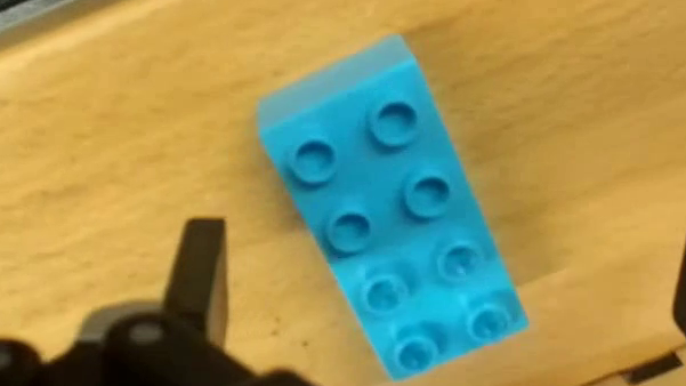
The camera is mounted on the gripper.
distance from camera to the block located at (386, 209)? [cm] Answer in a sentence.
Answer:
The camera sees the block located at (386, 209) at a depth of 17.9 cm.
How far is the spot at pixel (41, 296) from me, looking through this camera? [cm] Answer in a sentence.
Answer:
The estimated depth of the spot at pixel (41, 296) from the camera is 20.3 cm.
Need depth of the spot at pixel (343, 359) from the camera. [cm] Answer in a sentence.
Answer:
The depth at the spot at pixel (343, 359) is 22.5 cm.
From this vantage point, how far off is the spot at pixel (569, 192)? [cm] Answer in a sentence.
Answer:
The spot at pixel (569, 192) lies at roughly 21.1 cm from the camera.
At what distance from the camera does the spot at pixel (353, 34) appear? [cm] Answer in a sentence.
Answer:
Seen from the camera, the spot at pixel (353, 34) lies at a depth of 18.6 cm.
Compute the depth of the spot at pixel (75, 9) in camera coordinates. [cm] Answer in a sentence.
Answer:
The spot at pixel (75, 9) is at a depth of 19.2 cm.
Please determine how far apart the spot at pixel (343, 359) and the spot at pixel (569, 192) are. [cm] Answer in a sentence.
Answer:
The spot at pixel (343, 359) and the spot at pixel (569, 192) sit about 7.3 cm from each other.
